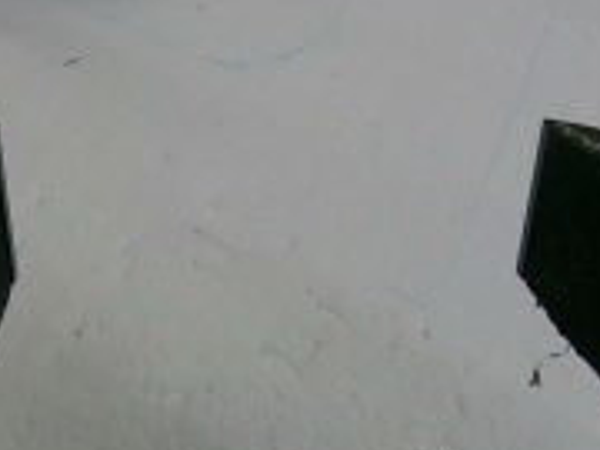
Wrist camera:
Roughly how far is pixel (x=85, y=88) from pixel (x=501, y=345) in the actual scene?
14.1cm
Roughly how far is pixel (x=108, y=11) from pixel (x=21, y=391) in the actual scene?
14.3cm
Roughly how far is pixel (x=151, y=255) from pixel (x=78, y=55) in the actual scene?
8.2cm
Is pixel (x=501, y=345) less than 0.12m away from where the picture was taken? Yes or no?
no
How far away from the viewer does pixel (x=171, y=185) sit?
20.5cm
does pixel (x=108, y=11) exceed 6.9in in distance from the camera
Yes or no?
yes
